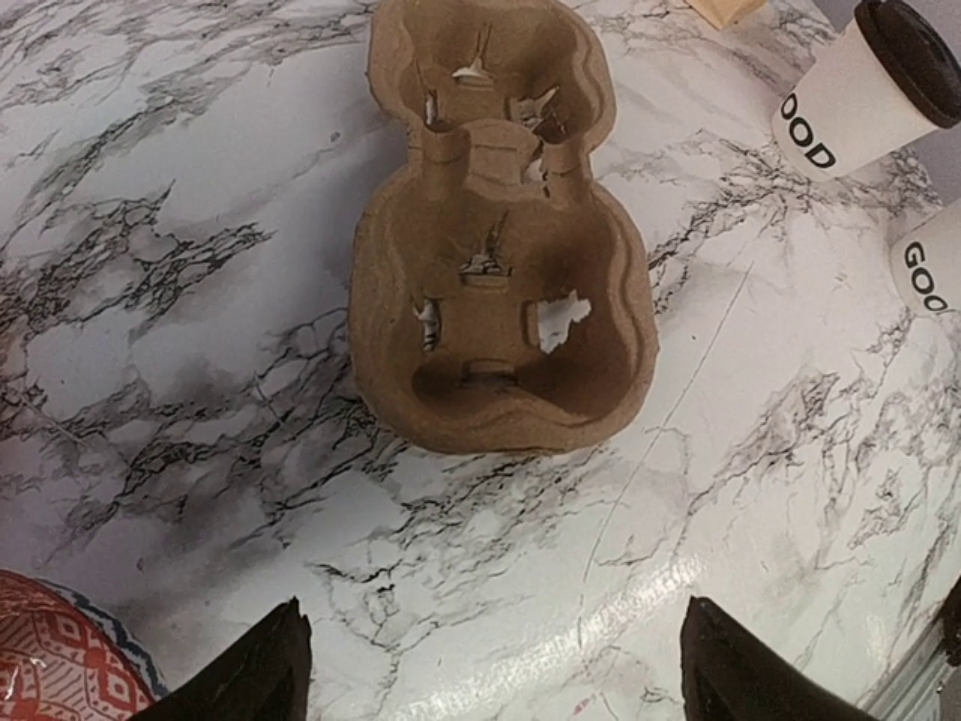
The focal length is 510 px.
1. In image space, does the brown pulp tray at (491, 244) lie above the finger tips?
Yes.
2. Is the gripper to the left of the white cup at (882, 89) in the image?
Yes
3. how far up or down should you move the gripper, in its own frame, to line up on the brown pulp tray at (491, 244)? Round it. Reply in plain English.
In the gripper's own frame, the vertical correction needed to align with the brown pulp tray at (491, 244) is 5 centimetres up.
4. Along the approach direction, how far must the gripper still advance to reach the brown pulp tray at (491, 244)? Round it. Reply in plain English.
The approach-axis offset between the TCP and the brown pulp tray at (491, 244) is 14 centimetres.
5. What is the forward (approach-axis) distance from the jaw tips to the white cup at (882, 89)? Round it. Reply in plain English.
Counting only the direction the gripper points, the white cup at (882, 89) is ahead of the jaw tips by 17 centimetres.
